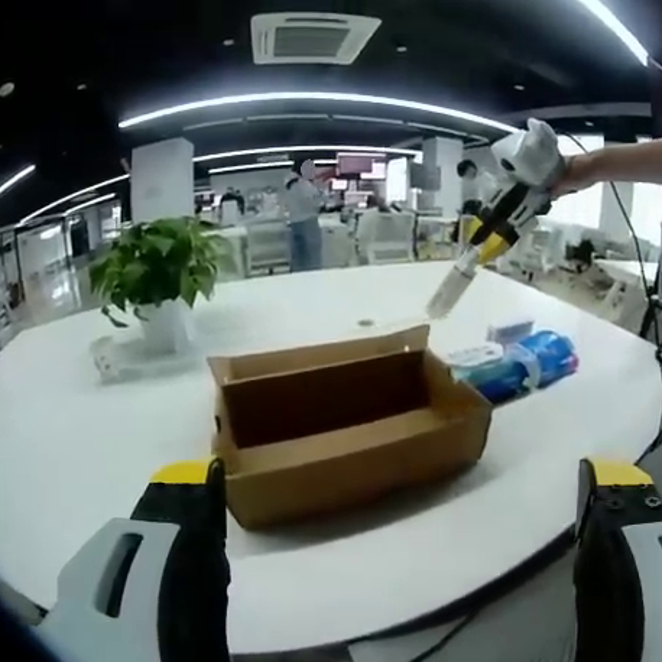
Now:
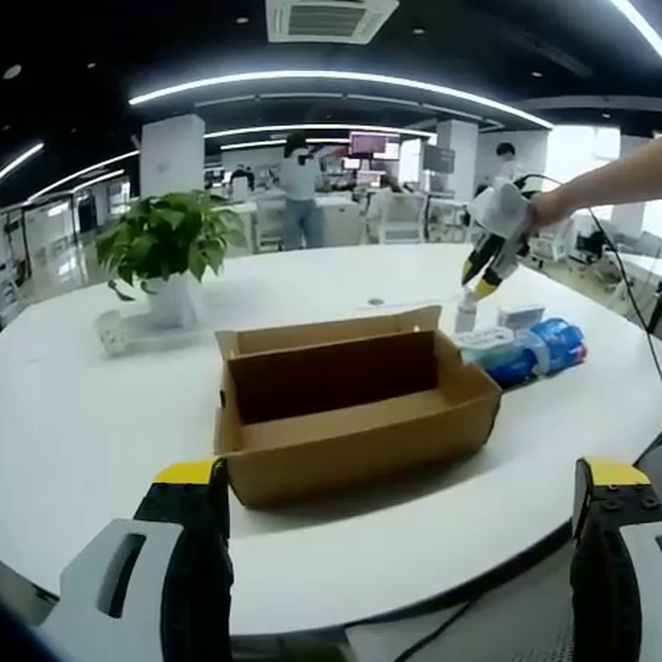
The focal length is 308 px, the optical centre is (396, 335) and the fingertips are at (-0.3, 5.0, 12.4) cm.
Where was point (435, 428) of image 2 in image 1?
[429, 445]
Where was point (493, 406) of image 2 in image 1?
[485, 422]
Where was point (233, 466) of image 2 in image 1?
[230, 488]
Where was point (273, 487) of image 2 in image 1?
[270, 509]
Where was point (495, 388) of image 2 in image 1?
[485, 403]
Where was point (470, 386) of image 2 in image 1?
[461, 403]
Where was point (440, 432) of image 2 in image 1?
[433, 449]
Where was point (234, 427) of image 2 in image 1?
[230, 451]
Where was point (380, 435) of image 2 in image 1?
[375, 454]
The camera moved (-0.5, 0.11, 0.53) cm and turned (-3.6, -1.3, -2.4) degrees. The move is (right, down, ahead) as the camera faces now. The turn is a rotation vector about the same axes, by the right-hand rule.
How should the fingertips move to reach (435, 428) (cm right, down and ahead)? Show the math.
Same point in image 1: (429, 445)
Lens distortion: small
Corrected for the turn = (429, 445) rotated by (3.6, 1.3, 2.4) degrees = (431, 425)
Parallax in x = 431 - 435 = -4 px, too small to triangulate
Estimated depth ≈ 29.5 cm
Right of the camera ≈ 3.9 cm
Down from the camera ≈ 9.2 cm
Offset = (right, down, depth) - fingertips = (3.9, 9.2, 29.5) - (-0.3, 5.0, 12.4) = (4.2, 4.2, 17.1) cm
Would closing now pinch that exact spot? no
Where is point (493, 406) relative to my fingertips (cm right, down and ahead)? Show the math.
Same point in image 1: (485, 422)
Lens distortion: small
Corrected for the turn = (485, 422) rotated by (3.6, 1.3, 2.4) degrees = (488, 406)
Parallax in x = 488 - 493 = -5 px, too small to triangulate
Estimated depth ≈ 32.2 cm
Right of the camera ≈ 10.7 cm
Down from the camera ≈ 7.9 cm
Offset = (right, down, depth) - fingertips = (10.7, 7.9, 32.2) - (-0.3, 5.0, 12.4) = (11.0, 2.9, 19.8) cm
Would closing now pinch that exact spot? no
